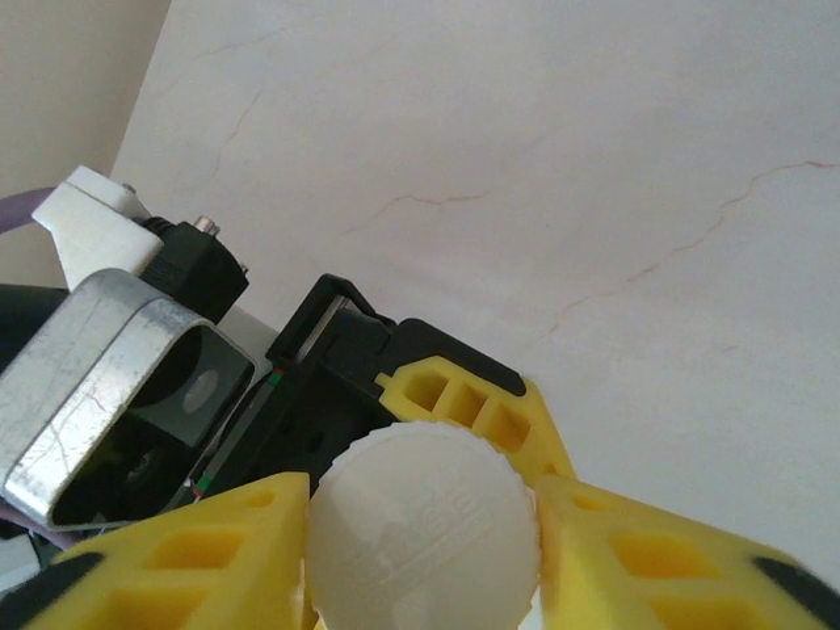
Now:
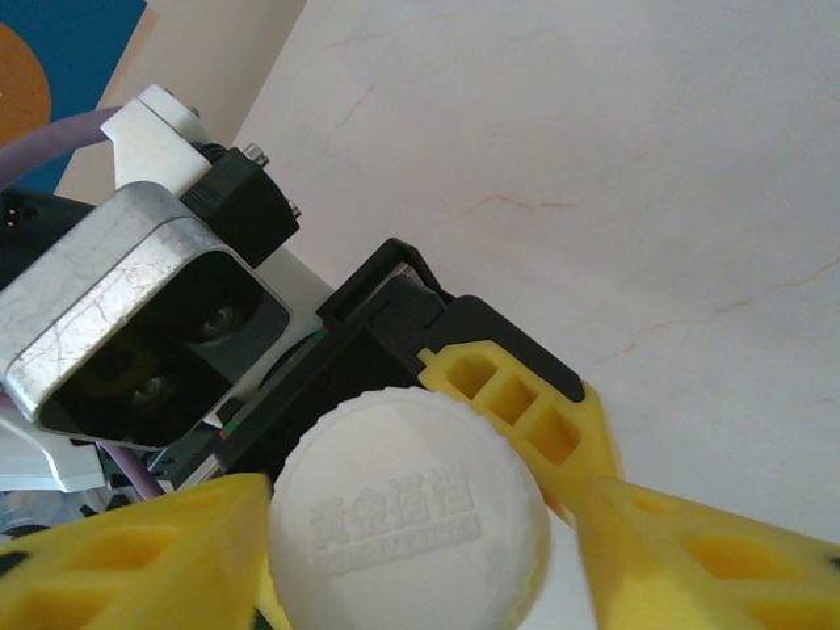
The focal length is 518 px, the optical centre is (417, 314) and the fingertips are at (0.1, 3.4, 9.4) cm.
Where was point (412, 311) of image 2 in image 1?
[361, 341]
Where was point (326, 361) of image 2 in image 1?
[288, 403]
